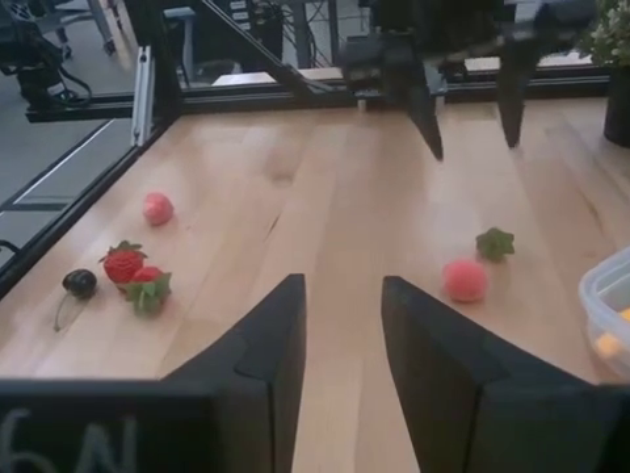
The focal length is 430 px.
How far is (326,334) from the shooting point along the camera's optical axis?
1.004 ft

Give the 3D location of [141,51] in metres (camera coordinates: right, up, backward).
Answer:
(-0.265, 0.281, -0.630)

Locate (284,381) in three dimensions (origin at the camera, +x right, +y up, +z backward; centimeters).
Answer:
(-0.5, -2.5, -7.2)

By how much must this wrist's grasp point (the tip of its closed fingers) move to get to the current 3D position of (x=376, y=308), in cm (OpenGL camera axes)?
(3.9, -3.6, -21.1)

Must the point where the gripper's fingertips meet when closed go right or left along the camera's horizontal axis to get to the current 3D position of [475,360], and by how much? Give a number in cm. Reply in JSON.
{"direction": "right", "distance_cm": 1.8}

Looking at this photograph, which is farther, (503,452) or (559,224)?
(559,224)

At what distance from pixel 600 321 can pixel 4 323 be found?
436 mm

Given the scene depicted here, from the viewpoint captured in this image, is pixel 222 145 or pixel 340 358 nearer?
pixel 340 358

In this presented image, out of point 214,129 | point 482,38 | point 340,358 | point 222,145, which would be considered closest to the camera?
point 340,358

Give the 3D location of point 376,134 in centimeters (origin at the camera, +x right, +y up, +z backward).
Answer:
(7.9, 13.2, -55.1)

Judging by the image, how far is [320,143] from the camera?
0.549 m

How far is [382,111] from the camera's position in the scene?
1.997 feet

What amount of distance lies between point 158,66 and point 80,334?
0.471 metres

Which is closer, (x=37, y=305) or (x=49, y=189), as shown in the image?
(x=37, y=305)

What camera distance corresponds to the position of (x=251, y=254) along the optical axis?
1.270 feet

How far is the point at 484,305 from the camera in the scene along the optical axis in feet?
1.023

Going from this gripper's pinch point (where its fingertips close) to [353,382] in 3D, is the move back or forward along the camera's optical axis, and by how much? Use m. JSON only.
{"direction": "forward", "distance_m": 0.163}

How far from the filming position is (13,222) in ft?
7.374

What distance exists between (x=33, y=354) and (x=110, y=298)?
69 millimetres

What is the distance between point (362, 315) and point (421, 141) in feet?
0.947

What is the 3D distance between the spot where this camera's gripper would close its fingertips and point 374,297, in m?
0.225

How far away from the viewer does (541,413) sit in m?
0.049

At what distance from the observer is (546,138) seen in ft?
1.622

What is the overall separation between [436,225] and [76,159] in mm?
3027

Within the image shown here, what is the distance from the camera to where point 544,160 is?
18.00 inches

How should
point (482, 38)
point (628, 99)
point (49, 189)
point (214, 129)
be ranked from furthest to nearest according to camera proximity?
1. point (49, 189)
2. point (214, 129)
3. point (628, 99)
4. point (482, 38)

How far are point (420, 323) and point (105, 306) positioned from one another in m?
0.339
